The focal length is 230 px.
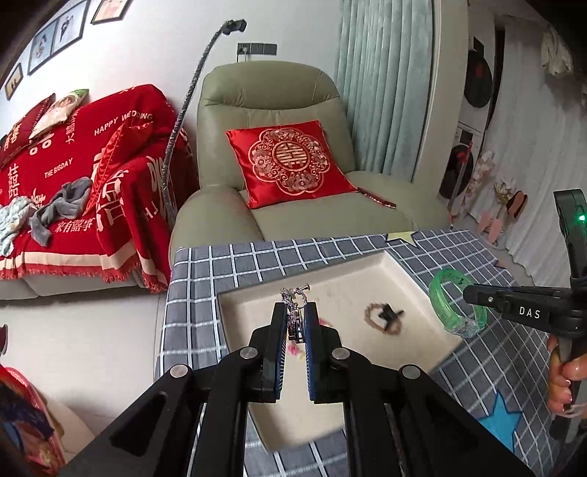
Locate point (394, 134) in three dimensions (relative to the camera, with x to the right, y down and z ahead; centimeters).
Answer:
(47.8, -56.2, 91.9)

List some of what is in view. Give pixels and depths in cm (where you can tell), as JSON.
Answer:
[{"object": "red cushion", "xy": [289, 161], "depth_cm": 78.8}, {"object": "silver clip-on earring", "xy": [296, 299]}, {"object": "bangle", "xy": [449, 293]}, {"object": "red throw", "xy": [73, 176]}, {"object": "floor lamp pole", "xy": [183, 109], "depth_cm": 46.1}, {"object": "shallow cream tray", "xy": [397, 271], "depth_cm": 36.2}]

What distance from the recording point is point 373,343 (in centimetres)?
27.3

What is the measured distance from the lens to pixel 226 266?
1.231ft

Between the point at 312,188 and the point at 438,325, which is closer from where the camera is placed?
the point at 438,325

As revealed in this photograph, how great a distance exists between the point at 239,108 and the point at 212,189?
1.435 feet

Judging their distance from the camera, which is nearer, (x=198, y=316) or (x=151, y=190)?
(x=198, y=316)

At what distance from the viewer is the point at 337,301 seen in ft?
1.074

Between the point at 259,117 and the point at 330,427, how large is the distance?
107.4 centimetres

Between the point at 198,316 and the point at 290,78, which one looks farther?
the point at 290,78

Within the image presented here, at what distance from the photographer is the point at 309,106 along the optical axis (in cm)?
96.4

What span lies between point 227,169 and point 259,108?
339mm

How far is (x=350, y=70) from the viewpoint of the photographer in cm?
103.8

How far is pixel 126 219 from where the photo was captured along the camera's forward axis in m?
0.602

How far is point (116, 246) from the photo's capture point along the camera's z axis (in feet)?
1.915

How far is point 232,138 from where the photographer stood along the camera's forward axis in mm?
806

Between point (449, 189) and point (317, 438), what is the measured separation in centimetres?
167.6

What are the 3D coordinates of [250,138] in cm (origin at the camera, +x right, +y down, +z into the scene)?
(-17.8, -43.7, 79.2)
